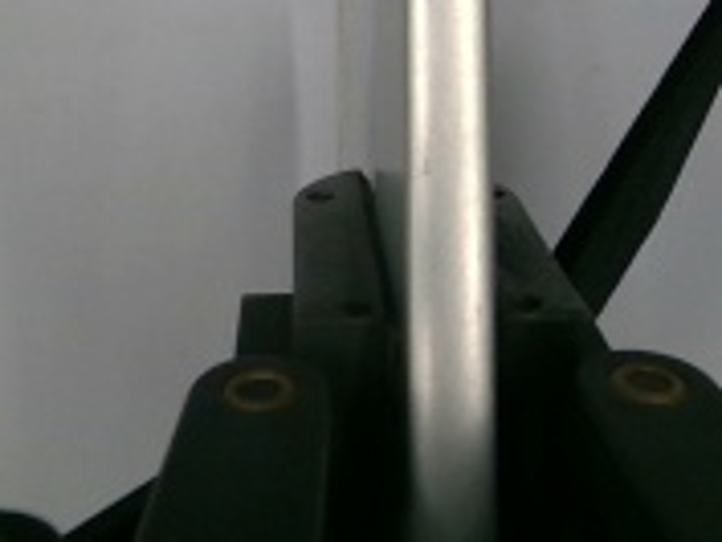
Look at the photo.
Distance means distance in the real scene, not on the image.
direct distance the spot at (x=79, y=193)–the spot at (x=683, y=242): 17.5 cm
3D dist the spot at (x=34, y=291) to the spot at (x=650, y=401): 21.2 cm
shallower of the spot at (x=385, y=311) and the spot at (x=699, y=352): the spot at (x=385, y=311)
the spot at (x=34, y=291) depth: 25.0 cm
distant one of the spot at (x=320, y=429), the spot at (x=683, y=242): the spot at (x=683, y=242)
